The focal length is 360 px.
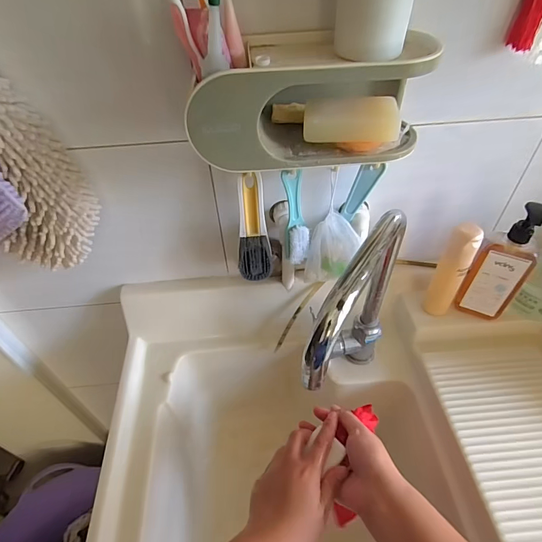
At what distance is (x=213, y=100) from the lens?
32.8cm

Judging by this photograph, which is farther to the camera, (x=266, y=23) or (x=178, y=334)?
(x=178, y=334)

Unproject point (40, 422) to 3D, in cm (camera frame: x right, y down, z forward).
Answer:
(-66.2, 43.4, 104.7)

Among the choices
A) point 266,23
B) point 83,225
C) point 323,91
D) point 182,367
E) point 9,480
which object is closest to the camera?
point 266,23

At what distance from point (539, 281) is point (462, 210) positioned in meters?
0.17

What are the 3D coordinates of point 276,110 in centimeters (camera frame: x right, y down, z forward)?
(0.6, -18.5, 41.9)

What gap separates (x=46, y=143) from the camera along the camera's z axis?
41.6cm

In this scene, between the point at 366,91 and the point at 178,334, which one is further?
the point at 178,334

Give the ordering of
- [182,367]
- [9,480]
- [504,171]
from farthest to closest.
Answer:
[9,480] → [182,367] → [504,171]

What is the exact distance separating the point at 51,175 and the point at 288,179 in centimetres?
28.2

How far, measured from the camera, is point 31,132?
0.40m

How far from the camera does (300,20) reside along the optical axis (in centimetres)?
37.5

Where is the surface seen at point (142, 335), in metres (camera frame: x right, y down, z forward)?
(-0.225, 0.114, 0.640)

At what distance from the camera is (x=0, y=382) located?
0.95 meters

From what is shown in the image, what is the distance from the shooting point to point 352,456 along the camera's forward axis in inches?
15.39

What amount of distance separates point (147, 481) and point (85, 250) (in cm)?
33.1

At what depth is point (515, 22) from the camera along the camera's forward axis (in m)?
0.39

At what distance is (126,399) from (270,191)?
388mm

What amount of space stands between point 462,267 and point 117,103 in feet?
1.67

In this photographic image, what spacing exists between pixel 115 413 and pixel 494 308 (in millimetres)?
608

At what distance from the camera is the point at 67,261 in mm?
506

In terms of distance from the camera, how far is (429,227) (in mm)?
614

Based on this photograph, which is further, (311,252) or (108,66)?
(311,252)
